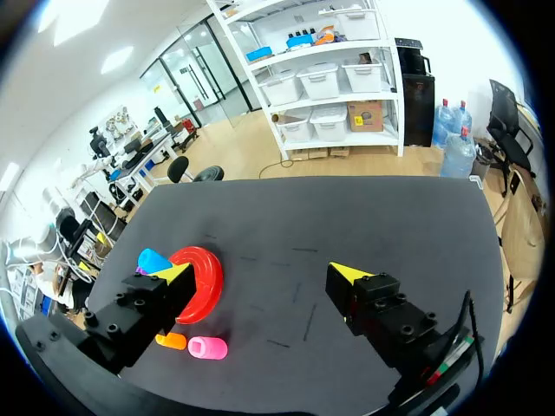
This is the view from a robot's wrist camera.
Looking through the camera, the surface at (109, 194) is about 128.9 in away.
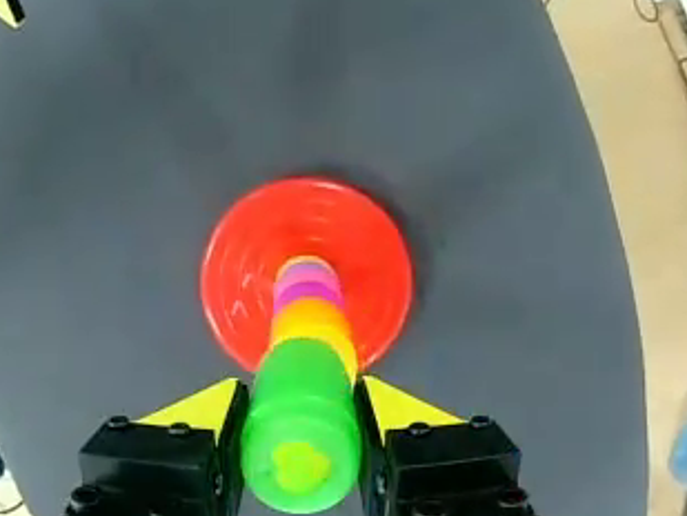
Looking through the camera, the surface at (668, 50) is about 45.2 in away.
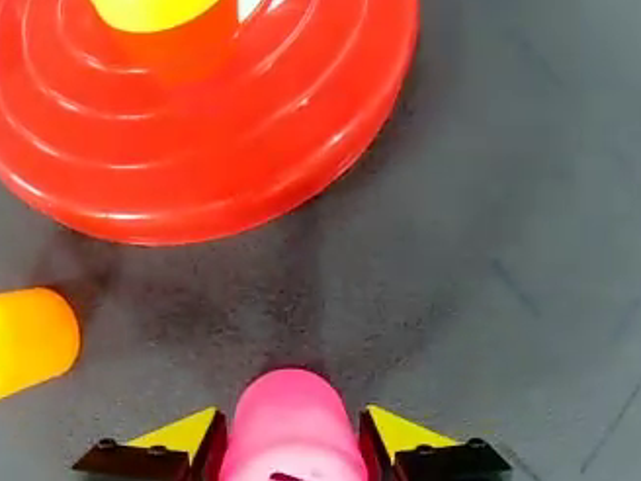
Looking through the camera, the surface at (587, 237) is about 5.4 in away.
